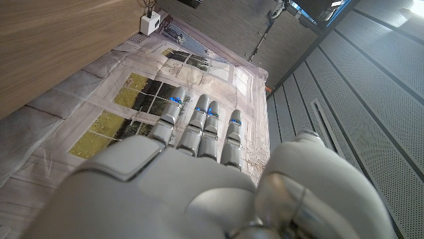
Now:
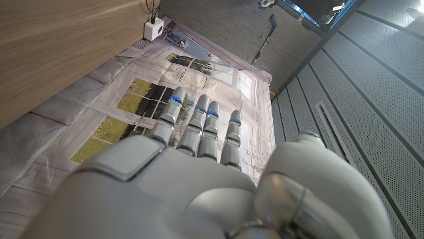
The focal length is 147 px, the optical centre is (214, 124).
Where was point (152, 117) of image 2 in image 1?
[149, 112]
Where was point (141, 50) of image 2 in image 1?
[137, 44]
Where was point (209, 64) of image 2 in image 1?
[205, 60]
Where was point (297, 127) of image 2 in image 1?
[292, 124]
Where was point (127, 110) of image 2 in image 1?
[124, 105]
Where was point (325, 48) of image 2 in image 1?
[321, 45]
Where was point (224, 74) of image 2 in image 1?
[221, 70]
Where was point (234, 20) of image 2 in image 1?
[231, 16]
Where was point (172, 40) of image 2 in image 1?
[169, 34]
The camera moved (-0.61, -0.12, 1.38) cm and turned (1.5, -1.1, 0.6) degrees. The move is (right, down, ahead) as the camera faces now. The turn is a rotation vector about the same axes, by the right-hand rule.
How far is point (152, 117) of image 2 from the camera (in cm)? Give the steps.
Same point in image 1: (149, 112)
Lens distortion: small
With the camera's turn undone = (149, 112) rotated by (-1.5, 1.1, -0.6) degrees = (152, 117)
Disparity in x = 152 − 152 = 0 px, too small to triangulate
Depth ≈ 52.6 cm
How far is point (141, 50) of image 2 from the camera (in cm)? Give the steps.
Same point in image 1: (137, 44)
Lens distortion: small, but non-square pixels can throw off triangulation
Depth ≈ 74.0 cm
